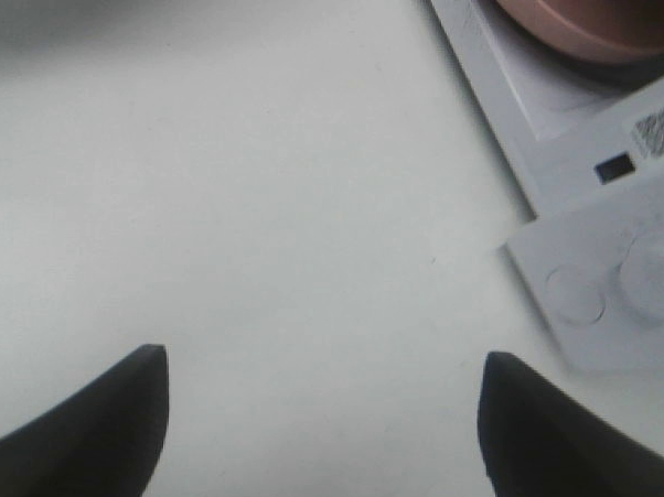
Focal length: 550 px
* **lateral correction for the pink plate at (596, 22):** Right
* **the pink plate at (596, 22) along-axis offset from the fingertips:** 28.7 centimetres
